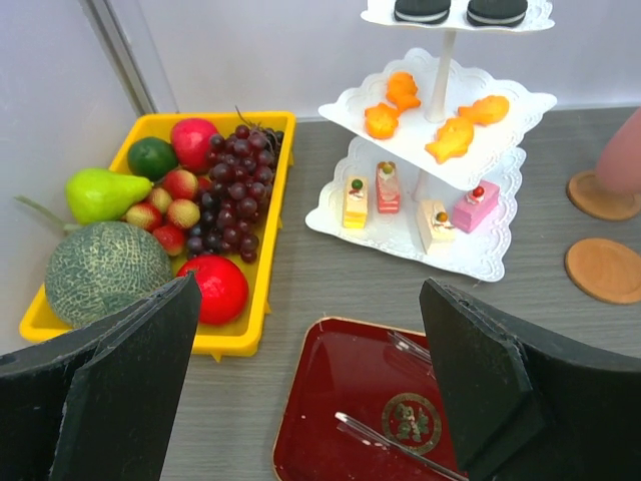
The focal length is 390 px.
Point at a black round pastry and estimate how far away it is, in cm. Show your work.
Pixel: (488, 14)
Opposite edges: (467, 14), (525, 14)
Size in the image = 525 − 467 = 58 px
Actual size ≈ 4.3 cm
Depth = focal length × actual size ÷ size in the image = 390 × 4.3 ÷ 58 = 28.9 cm
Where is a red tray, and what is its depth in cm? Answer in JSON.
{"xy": [353, 371], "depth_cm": 40.4}
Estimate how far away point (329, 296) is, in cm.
46.3
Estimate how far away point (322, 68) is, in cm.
63.5
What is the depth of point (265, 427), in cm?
37.9
